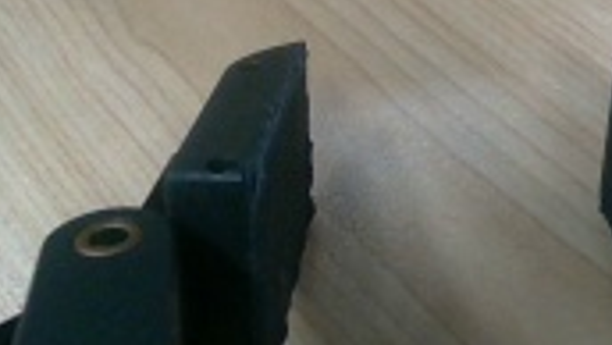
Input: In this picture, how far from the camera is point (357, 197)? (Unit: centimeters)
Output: 11.4cm, roughly.
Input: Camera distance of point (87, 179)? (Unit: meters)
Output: Depth: 0.120m.
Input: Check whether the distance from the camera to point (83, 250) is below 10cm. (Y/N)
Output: Y
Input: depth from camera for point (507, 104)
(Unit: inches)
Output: Estimated at 4.7in.
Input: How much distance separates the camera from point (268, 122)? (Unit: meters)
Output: About 0.078m from the camera.
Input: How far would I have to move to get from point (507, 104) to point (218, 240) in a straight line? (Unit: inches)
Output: Around 2.5in, point to point.
